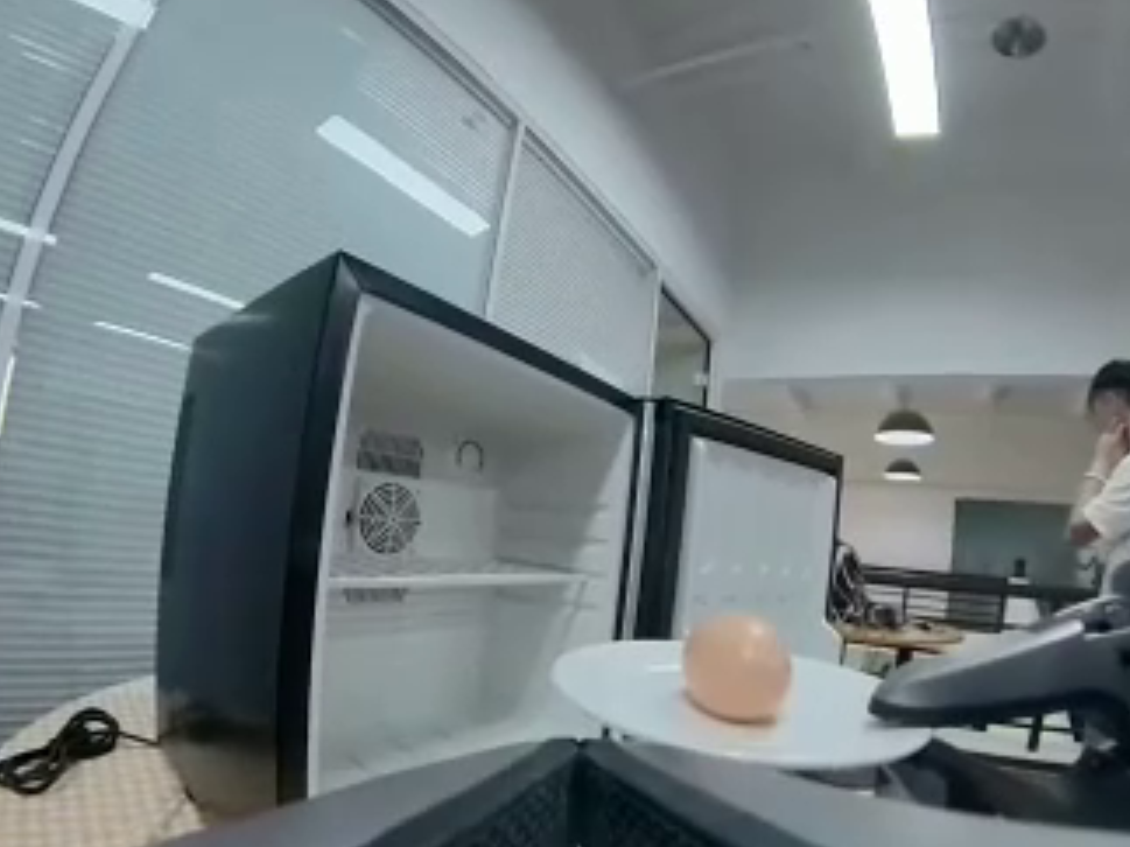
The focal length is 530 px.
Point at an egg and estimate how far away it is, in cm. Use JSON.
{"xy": [736, 666], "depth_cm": 19.1}
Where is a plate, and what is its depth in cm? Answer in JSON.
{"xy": [641, 691], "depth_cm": 20.5}
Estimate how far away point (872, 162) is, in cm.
266.5
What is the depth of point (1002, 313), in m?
2.33
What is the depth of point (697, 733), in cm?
16.6
